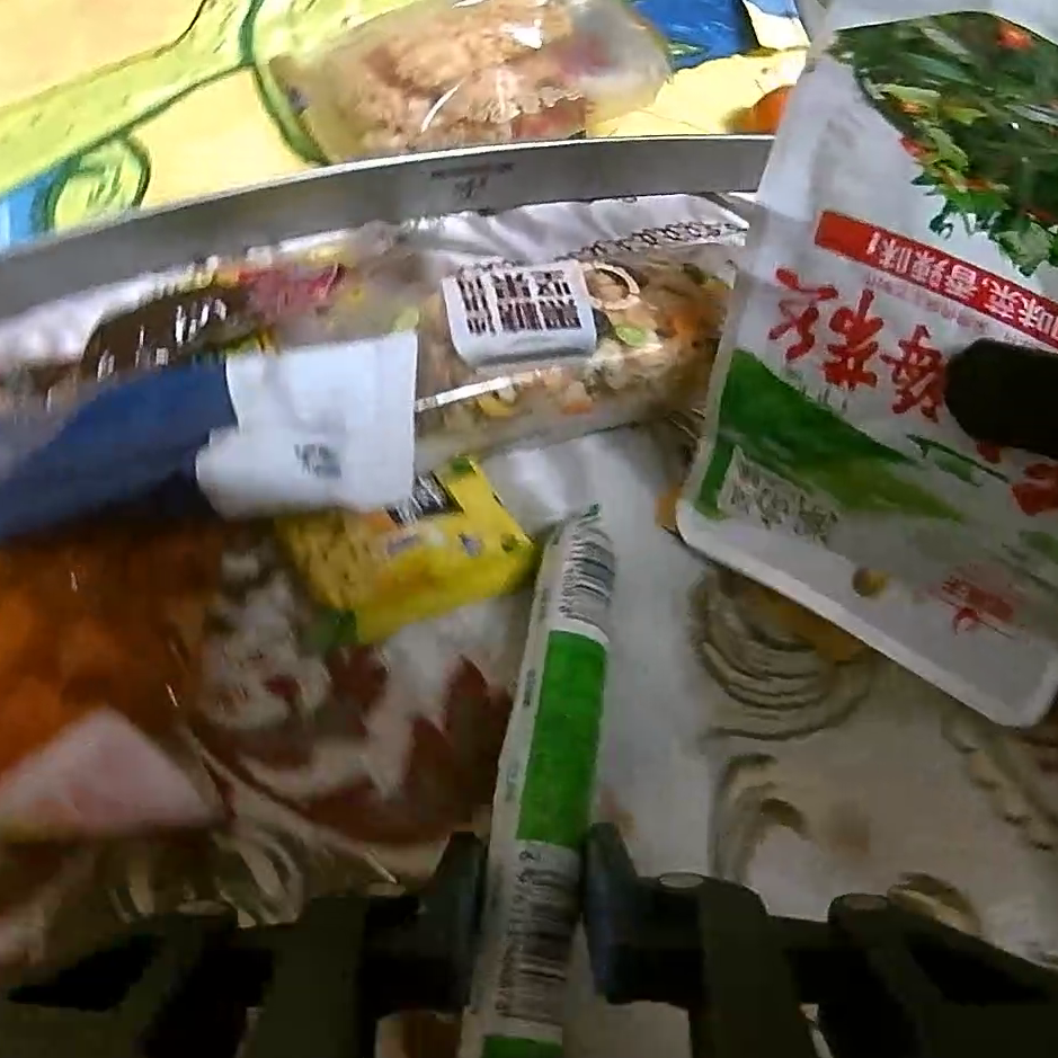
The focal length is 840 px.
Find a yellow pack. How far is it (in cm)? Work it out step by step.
Position in the image: (403, 550)
Edge pixels: (308, 589), (509, 511)
Size in pixels = √((509 - 308)² + (589 - 511)²) = 216 px
Real size ≈ 4.9 cm
Depth = focal length · real size / size in pixels = 840 · 4.9 / 216 = 19.1 cm
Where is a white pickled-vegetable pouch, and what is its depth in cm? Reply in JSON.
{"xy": [984, 308], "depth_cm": 12.9}
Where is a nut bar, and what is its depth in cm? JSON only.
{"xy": [527, 341], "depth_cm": 16.8}
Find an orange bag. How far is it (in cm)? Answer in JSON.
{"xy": [65, 679], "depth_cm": 14.1}
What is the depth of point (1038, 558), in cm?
14.3
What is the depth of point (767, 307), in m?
0.155
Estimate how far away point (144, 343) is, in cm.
16.1
